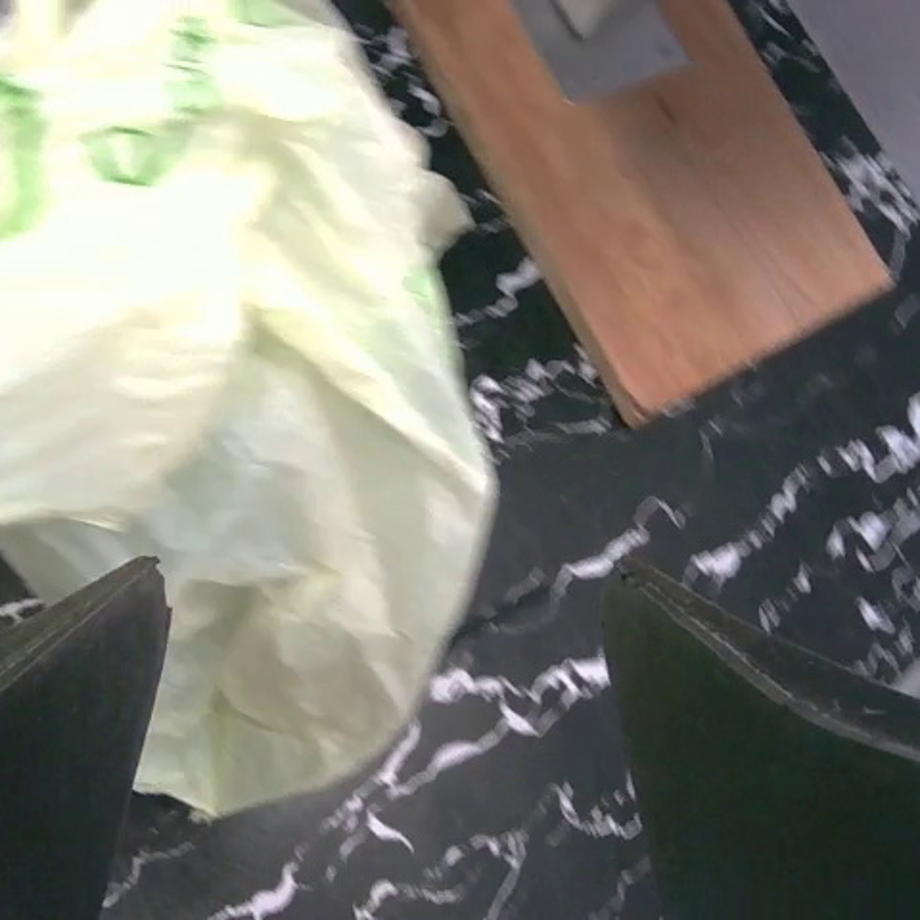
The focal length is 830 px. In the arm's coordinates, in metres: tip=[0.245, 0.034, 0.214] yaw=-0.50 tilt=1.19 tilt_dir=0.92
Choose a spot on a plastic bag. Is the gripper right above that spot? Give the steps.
Plastic bag: pixel (43, 321)
Where the gripper would land: (258, 631)
Gap right in the image: about -0.062 m
Gap up in the image: about 0.051 m
Image right, in the arm's axes = (cos(yaw), sin(yaw)) = (cos(-0.50), sin(-0.50)) = (0.878, -0.479)
Image up, in the arm's axes = (-sin(yaw), cos(yaw)) = (0.479, 0.878)
Move = gap right * image right + gap up * image up = -0.062 * (0.878, -0.479) + 0.051 * (0.479, 0.878) = (-0.030, 0.074) m
Target = tip + move = (0.245, 0.034) + (-0.030, 0.074) = (0.215, 0.108) m
Length of the move = sqrt((-0.030)^2 + 0.074^2) = 0.080 m
Lined up (within 0.02 m)? 0.080 >= 0.02, so no
